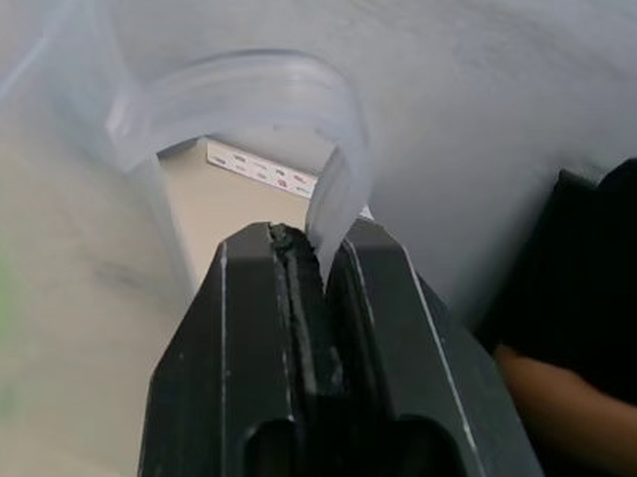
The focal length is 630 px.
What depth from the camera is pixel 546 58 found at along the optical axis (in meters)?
0.72

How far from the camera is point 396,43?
0.68m

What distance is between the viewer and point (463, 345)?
6.7 centimetres

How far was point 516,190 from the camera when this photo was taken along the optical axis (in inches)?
32.72

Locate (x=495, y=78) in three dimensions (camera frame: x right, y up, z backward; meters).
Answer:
(0.196, 0.178, -0.729)

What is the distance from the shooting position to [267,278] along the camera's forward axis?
70mm

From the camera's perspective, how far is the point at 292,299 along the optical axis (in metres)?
0.07

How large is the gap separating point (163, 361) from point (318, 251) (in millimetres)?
23

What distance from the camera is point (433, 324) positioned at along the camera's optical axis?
0.218ft

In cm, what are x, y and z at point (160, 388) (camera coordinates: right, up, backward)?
(-1.6, -1.6, -6.3)

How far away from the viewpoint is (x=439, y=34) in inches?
27.05

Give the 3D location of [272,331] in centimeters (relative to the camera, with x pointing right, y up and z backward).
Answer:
(-0.5, -1.0, -6.4)

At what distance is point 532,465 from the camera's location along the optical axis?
0.230 ft
